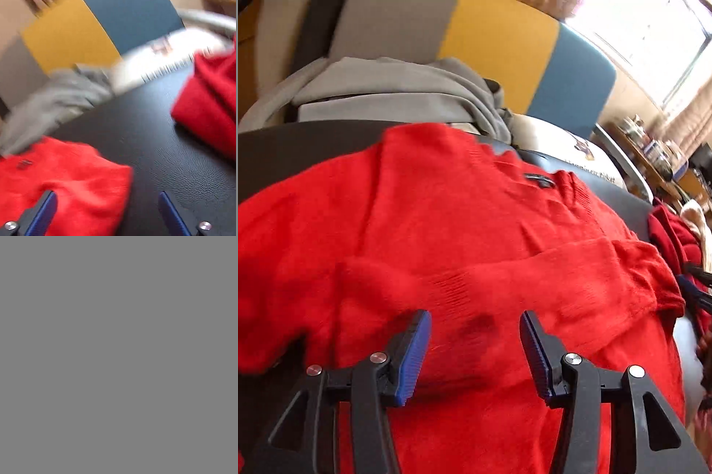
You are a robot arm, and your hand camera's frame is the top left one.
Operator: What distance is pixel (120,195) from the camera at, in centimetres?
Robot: 15.4 centimetres.
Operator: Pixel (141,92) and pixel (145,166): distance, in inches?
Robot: 6.4 inches.
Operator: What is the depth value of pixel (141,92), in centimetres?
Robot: 31.4 centimetres.
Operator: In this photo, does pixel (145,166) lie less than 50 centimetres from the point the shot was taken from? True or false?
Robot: True.
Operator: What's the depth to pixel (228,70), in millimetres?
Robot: 177 millimetres.
